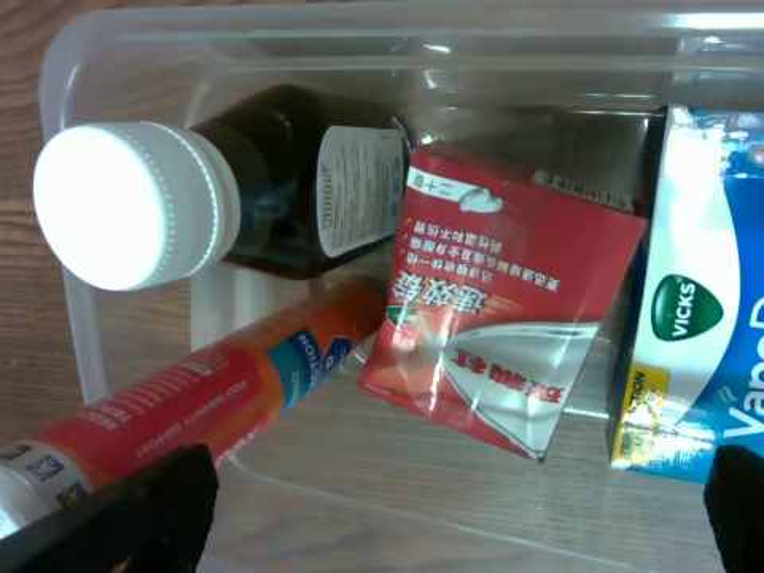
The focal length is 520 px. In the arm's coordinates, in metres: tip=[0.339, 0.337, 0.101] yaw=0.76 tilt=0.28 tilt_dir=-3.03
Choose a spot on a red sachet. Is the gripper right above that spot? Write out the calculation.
Red sachet: at (497, 319)
Where the gripper would land: (503, 344)
Error right in the image ~ -0.002 m
Error up in the image ~ 0.008 m
Image right, in the arm's axes = (cos(yaw), sin(yaw)) = (cos(0.76), sin(0.76)) = (0.725, 0.689)
Image up, in the arm's axes = (-sin(yaw), cos(yaw)) = (-0.689, 0.725)
Move = error right * image right + error up * image up = -0.002 * (0.725, 0.689) + 0.008 * (-0.689, 0.725) = (-0.007, 0.004) m
Goal = tip + move = (0.339, 0.337) + (-0.007, 0.004) = (0.332, 0.341) m
Distance to move = sqrt((-0.007)**2 + 0.004**2) = 0.008 m
Lined up (within 0.02 m)? 0.008 < 0.02, so yes
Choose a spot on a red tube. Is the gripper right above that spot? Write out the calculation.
Red tube: at (188, 405)
Where the gripper would land: (503, 344)
Error right in the image ~ -0.063 m
Error up in the image ~ 0.002 m
Image right, in the arm's axes = (cos(yaw), sin(yaw)) = (cos(0.76), sin(0.76)) = (0.725, 0.689)
Image up, in the arm's axes = (-sin(yaw), cos(yaw)) = (-0.689, 0.725)
Move = error right * image right + error up * image up = -0.063 * (0.725, 0.689) + 0.002 * (-0.689, 0.725) = (-0.047, -0.042) m
Goal = tip + move = (0.339, 0.337) + (-0.047, -0.042) = (0.292, 0.295) m
Distance to move = sqrt((-0.047)**2 + (-0.042)**2) = 0.063 m
Lined up (within 0.02 m)? 0.063 >= 0.02, so no
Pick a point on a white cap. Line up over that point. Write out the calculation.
White cap: at (124, 207)
Where the gripper would land: (503, 344)
Error right in the image ~ -0.055 m
Error up in the image ~ 0.048 m
Image right, in the arm's axes = (cos(yaw), sin(yaw)) = (cos(0.76), sin(0.76)) = (0.725, 0.689)
Image up, in the arm's axes = (-sin(yaw), cos(yaw)) = (-0.689, 0.725)
Move = error right * image right + error up * image up = -0.055 * (0.725, 0.689) + 0.048 * (-0.689, 0.725) = (-0.073, -0.003) m
Goal = tip + move = (0.339, 0.337) + (-0.073, -0.003) = (0.266, 0.334) m
Distance to move = sqrt((-0.073)**2 + (-0.003)**2) = 0.073 m
Lined up before moving (within 0.02 m)? 0.073 >= 0.02, so no
